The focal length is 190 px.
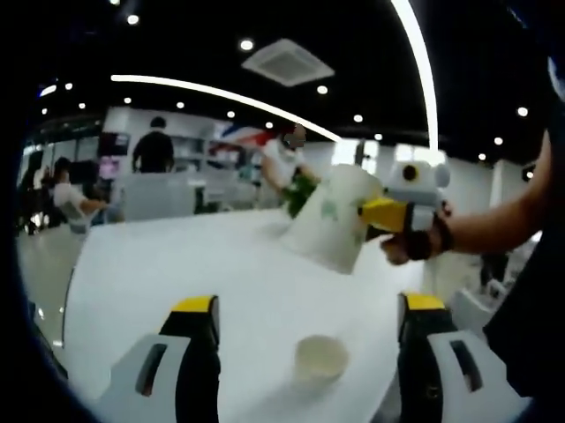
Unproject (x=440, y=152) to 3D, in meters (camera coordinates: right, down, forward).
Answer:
(3.990, -1.826, 4.081)

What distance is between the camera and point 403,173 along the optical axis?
0.231 metres

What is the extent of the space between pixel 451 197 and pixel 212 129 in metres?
7.049

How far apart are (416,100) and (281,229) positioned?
11.824 feet

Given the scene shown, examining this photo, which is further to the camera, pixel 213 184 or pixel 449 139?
pixel 449 139

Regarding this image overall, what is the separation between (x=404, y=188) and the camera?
228 millimetres

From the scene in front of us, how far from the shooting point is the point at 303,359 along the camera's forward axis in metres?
0.180

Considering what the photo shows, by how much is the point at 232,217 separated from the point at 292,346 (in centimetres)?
97.1

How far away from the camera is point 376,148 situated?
17.290 ft

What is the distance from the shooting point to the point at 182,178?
0.983 metres

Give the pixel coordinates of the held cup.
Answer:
(328, 225)

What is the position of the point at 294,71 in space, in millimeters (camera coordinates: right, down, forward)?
(-90, -1967, 1998)

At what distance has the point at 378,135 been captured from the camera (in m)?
5.177

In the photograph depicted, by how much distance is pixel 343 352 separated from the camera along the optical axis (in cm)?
19.3

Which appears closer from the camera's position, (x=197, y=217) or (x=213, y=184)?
(x=197, y=217)

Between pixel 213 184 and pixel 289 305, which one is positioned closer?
pixel 289 305

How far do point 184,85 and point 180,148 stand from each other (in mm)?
2061

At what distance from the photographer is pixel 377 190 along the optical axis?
0.481 ft

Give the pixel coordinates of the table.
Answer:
[141, 282]

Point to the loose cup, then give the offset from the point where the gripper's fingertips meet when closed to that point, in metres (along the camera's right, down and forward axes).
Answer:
[320, 359], offset (0.026, 0.126, 0.057)
